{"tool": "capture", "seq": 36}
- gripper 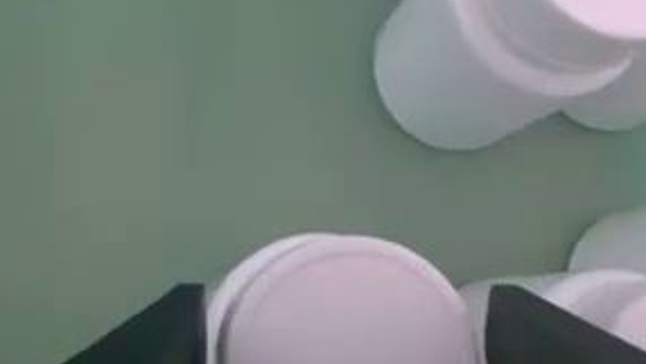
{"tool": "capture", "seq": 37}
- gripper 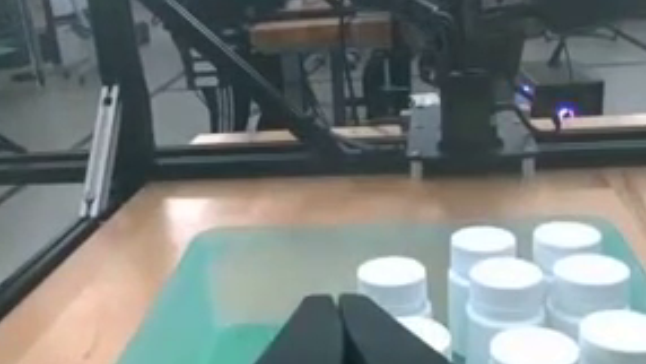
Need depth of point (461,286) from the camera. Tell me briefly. Looks like 0.408m.
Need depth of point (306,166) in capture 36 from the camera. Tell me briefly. About 0.172m.
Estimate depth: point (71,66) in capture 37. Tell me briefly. Point (71,66) in capture 37 sits about 4.813m away.
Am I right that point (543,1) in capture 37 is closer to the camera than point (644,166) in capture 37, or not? yes
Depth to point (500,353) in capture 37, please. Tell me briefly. 0.305m, roughly.
